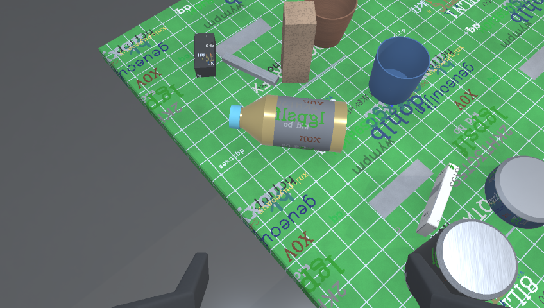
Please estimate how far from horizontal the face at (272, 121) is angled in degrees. 32 deg.
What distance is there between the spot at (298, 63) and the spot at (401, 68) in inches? 6 inches.
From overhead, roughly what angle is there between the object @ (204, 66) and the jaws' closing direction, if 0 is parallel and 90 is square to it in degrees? 85 deg.
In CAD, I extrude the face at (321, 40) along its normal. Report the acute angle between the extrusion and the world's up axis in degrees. 80 deg.
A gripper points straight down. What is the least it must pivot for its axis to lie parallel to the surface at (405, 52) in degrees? 3 deg.
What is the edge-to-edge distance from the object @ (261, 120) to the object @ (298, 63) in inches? 2 inches.
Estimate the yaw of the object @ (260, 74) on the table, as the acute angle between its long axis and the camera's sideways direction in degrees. 30 deg.
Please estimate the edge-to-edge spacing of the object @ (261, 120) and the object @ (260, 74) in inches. 2 inches.
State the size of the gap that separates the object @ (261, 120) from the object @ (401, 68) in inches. 2 inches.
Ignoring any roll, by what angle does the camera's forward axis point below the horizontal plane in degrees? 64 deg.
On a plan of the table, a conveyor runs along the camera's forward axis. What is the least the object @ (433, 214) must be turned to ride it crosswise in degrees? 62 deg.
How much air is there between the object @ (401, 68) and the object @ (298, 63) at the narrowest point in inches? 3 inches.
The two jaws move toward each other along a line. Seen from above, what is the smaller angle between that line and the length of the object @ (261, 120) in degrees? 5 deg.
